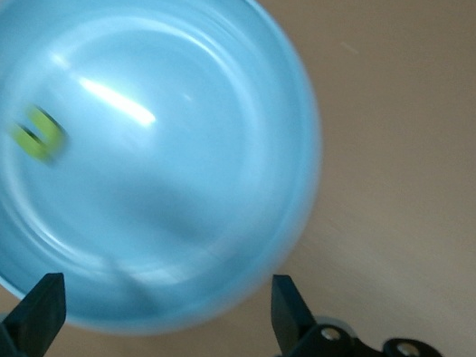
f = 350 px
<question>i need the depth for the blue plate at x=126, y=139
I need it in metres. Just the number.</question>
<answer>0.203</answer>
<question>Relative to the gripper, is the blue plate at x=126, y=139 on the left?</question>
<answer>Yes</answer>
<question>In the robot's wrist image, does the tool tip move up or down to aim at the blue plate at x=126, y=139?</question>
<answer>up</answer>
